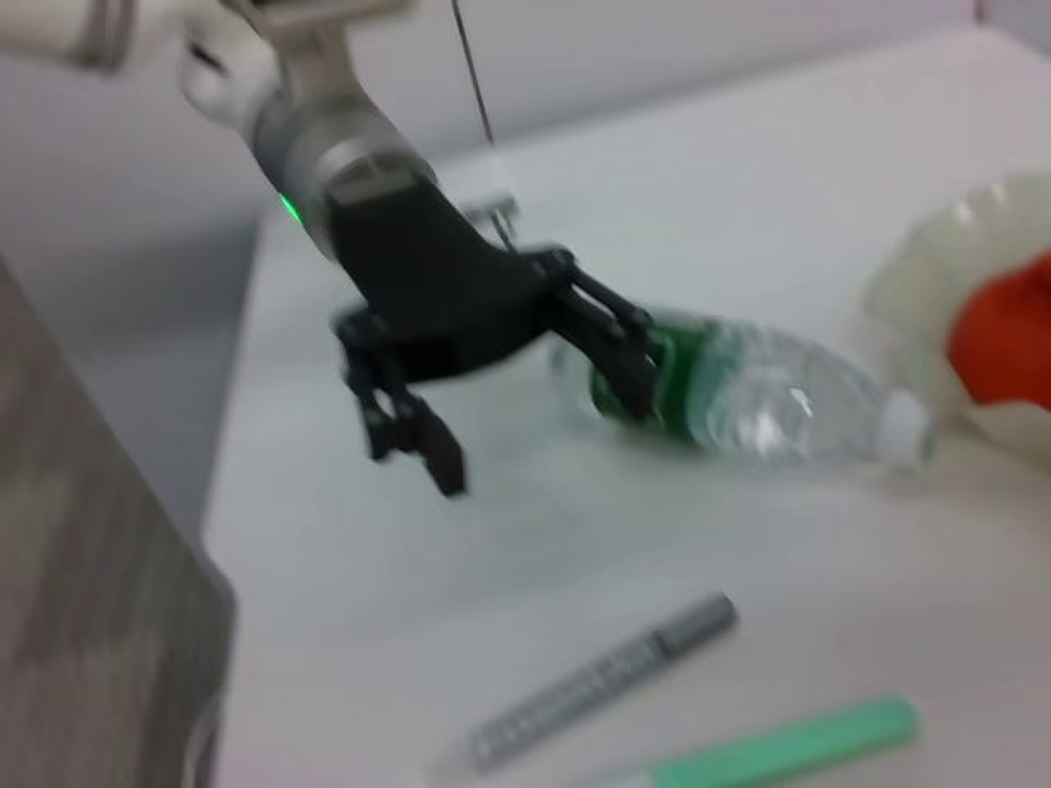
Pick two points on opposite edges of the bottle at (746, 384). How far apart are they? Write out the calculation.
Actual span ~ 6.0 cm
Endpoints: (728, 456), (761, 327)
Span in pixels = sqrt((761 - 728)**2 + (456 - 327)**2) = 133 px
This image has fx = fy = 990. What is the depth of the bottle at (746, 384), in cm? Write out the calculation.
Depth = focal length * actual span / span in pixels = 990 * 6.0 / 133 = 44.7 cm
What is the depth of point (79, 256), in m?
0.842
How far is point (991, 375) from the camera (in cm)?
42.2
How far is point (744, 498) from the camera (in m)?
0.443
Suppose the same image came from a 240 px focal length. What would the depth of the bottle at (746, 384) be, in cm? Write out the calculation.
Depth = focal length * actual span / span in pixels = 240 * 6.0 / 133 = 10.8 cm
